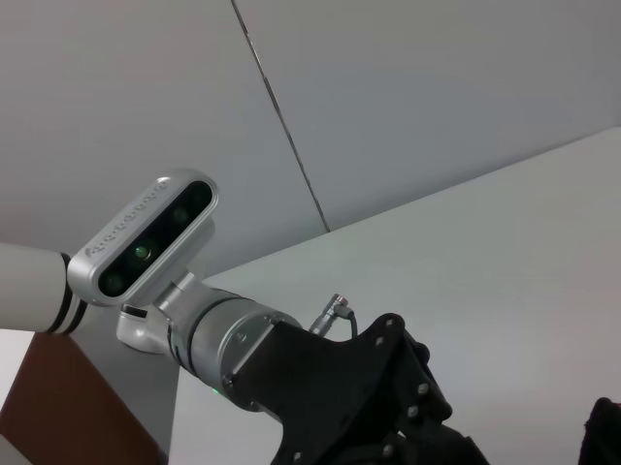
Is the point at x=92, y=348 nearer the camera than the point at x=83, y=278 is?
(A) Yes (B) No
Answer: B
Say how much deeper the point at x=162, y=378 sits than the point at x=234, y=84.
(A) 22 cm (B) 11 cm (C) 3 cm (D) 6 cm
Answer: A
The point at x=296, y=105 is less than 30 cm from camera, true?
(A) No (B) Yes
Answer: A
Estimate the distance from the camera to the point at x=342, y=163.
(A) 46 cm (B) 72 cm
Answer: B
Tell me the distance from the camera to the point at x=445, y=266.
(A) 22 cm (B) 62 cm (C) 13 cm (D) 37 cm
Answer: B
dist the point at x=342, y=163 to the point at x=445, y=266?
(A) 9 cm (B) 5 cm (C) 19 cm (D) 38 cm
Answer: C
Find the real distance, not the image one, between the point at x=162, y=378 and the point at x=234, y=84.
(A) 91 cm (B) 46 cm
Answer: B
